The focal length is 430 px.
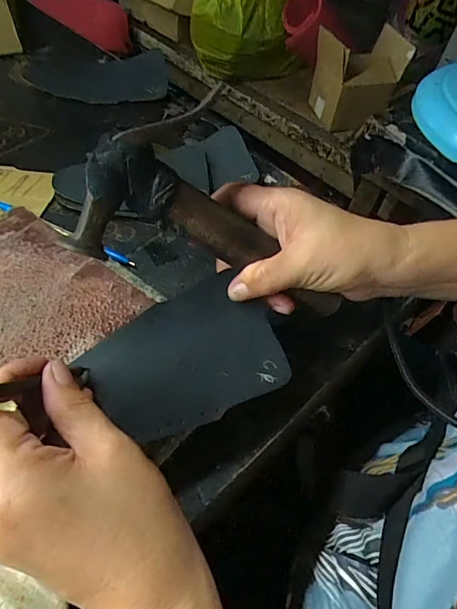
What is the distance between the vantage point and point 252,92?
1.082 metres

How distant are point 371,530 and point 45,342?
259mm

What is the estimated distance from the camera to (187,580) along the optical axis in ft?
0.562

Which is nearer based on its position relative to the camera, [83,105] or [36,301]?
[36,301]

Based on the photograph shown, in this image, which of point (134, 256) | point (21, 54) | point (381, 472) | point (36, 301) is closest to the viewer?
point (36, 301)

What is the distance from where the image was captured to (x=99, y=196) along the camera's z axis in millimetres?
232

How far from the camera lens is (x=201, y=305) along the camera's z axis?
0.914 feet

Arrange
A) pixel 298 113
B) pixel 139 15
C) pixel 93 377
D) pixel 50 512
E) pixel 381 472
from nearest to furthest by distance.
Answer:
1. pixel 50 512
2. pixel 93 377
3. pixel 381 472
4. pixel 298 113
5. pixel 139 15

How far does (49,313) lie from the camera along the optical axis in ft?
0.934

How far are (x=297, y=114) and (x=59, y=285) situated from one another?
87.8 cm

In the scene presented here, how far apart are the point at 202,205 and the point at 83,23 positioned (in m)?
1.223

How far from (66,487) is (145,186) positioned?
0.152 metres

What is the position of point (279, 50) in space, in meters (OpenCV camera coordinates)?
(0.125, -0.614, 1.041)

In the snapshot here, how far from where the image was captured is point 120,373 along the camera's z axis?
25.8cm

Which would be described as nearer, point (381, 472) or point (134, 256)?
point (381, 472)

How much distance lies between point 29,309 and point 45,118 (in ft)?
0.987

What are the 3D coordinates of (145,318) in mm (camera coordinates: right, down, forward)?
(-53, 9, 272)

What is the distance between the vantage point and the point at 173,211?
246mm

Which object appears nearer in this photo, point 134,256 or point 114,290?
point 114,290

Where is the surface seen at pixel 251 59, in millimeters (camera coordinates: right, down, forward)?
(56, -595, 1044)

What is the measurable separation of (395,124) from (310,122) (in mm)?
360

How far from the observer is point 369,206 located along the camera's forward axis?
75.2 centimetres

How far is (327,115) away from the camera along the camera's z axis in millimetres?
964
